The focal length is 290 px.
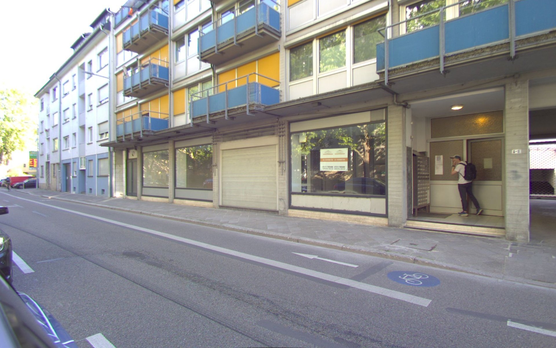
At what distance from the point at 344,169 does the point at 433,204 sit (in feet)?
10.6

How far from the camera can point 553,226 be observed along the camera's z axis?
7443mm

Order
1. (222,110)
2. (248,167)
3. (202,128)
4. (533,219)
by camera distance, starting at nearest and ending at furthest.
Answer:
(533,219) → (222,110) → (248,167) → (202,128)

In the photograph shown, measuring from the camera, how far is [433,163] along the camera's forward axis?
31.2 feet

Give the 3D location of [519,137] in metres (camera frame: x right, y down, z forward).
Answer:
(5.22, -0.74, 6.13)

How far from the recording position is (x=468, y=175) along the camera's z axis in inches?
332

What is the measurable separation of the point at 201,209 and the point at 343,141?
765 centimetres

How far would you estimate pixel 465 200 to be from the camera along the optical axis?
27.9ft

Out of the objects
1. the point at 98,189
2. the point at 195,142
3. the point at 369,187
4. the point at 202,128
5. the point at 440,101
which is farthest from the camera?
the point at 98,189

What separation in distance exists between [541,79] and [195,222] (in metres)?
9.98

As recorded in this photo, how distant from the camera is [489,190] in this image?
8.62m

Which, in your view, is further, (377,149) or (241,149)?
(377,149)

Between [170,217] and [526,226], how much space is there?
10811mm

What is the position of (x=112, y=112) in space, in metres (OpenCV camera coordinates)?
(-11.85, -4.33, 21.29)

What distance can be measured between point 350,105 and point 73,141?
2974 centimetres

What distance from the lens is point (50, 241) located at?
7088 millimetres

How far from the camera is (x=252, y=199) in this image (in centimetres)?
1163

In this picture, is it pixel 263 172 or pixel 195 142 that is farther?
pixel 195 142

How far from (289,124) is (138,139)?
9981mm

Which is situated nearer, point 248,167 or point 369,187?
point 248,167

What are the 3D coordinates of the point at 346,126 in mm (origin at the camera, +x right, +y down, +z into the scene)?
(2233, -1398, 8914)

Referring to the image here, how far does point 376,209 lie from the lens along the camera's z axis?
328 inches

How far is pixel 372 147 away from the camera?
1587 cm
